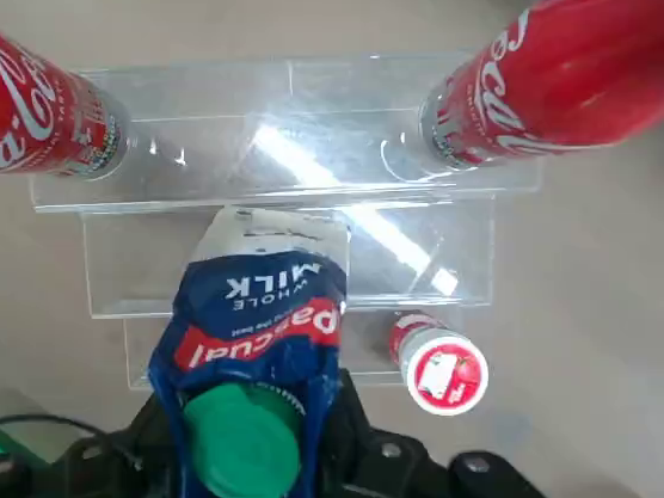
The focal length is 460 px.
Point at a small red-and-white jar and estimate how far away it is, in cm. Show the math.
Pixel: (442, 363)
Edges: (414, 401), (455, 332)
Size in pixels = √((455 − 414)² + (401 − 332)²) = 80 px
Actual size ≈ 5.4 cm
Distance from the camera = focal length × actual size ÷ size in pixels = 460 × 5.4 ÷ 80 = 31.1 cm
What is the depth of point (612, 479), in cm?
43.3
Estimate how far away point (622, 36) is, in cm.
11.5
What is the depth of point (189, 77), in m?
0.252
